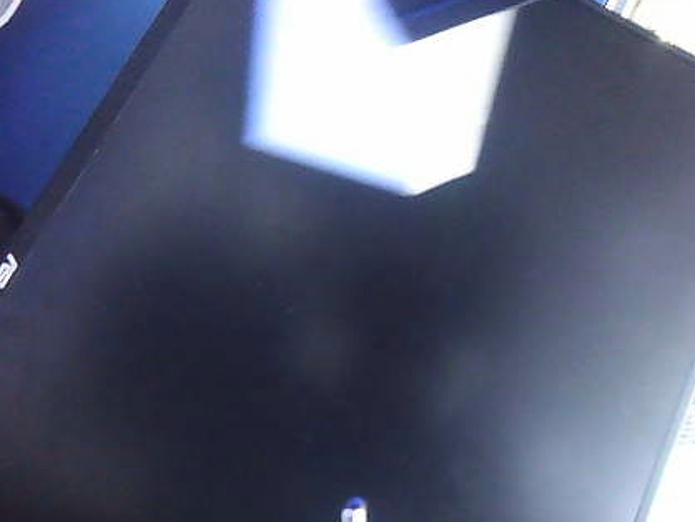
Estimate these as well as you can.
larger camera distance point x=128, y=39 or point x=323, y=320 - point x=128, y=39
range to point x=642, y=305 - 40.1 centimetres
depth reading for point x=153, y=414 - 39.3 centimetres
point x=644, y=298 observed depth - 40.2 centimetres
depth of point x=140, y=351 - 40.1 centimetres
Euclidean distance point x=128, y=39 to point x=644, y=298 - 41.6 centimetres
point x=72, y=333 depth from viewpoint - 40.4 centimetres
